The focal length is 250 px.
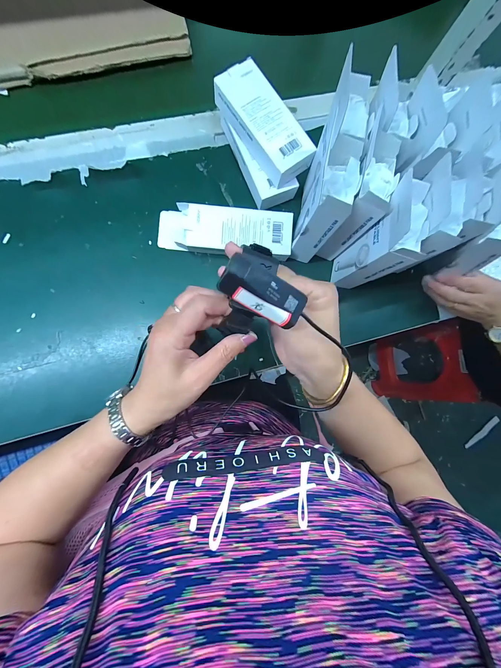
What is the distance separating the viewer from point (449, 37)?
0.412 meters

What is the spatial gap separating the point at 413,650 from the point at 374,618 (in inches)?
0.77

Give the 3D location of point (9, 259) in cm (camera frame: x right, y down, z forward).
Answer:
(-36.6, -11.3, 38.8)

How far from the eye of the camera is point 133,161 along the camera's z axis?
0.413 m

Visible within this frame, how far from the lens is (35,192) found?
0.394 m

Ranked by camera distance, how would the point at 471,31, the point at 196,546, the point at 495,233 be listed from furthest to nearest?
the point at 471,31, the point at 495,233, the point at 196,546

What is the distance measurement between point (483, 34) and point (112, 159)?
609mm

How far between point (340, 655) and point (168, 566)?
98mm

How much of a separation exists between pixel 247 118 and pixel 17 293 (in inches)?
16.79

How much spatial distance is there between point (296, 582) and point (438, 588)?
9.1cm

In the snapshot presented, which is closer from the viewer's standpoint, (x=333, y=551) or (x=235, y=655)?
(x=235, y=655)

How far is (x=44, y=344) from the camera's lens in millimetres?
388

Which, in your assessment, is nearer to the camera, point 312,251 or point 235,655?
point 235,655

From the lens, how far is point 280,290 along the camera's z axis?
0.194 metres

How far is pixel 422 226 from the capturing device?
0.915 ft

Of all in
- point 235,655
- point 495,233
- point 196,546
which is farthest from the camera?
point 495,233

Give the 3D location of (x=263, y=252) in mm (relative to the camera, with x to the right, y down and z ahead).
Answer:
(12, -74, 232)

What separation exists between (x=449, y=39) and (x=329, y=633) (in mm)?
744

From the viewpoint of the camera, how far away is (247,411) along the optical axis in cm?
40.2

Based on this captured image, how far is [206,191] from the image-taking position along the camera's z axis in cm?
42.8

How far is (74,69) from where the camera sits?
411 millimetres

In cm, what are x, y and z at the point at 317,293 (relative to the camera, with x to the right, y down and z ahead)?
(6.2, -3.7, 23.8)

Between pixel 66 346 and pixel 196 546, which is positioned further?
pixel 66 346
